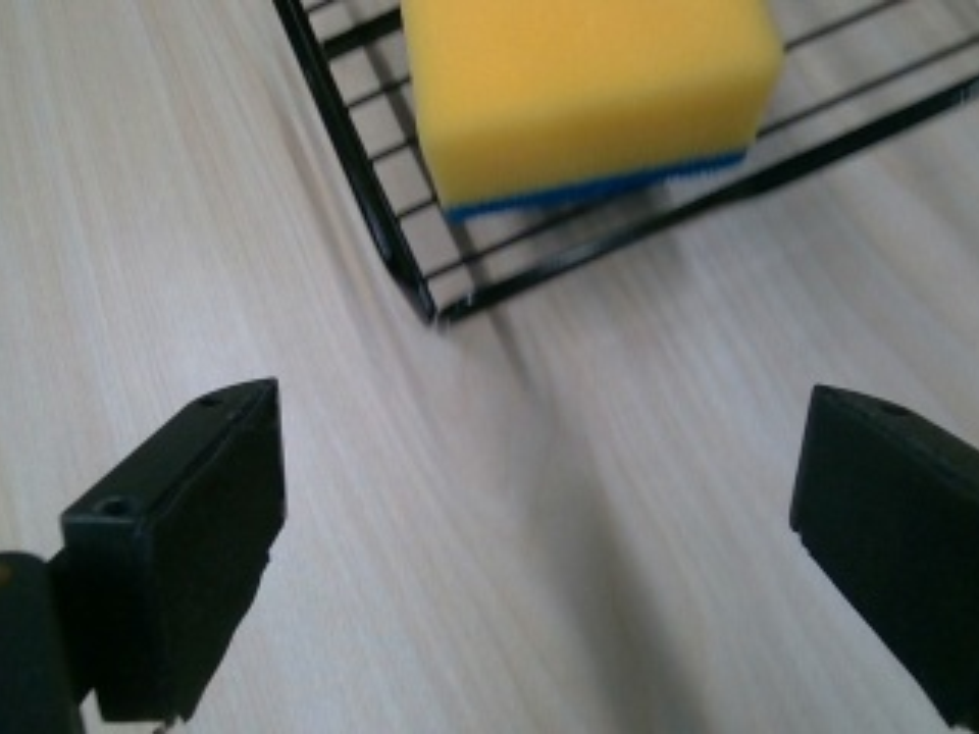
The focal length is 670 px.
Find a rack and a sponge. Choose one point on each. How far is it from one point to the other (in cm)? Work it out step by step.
Rack: at (855, 99), depth ≈ 19.1 cm
Sponge: at (588, 99), depth ≈ 12.5 cm
Difference in the image plane ≈ 9.3 cm
Depth difference = 19.1 − 12.5 = 6.6 cm
Straight-line distance = √(difference in the image plane² + depth difference²) = √(9.3² + 6.6²) = 11.4 cm
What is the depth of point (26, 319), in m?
0.207
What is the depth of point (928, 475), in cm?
7.0
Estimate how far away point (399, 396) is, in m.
0.185
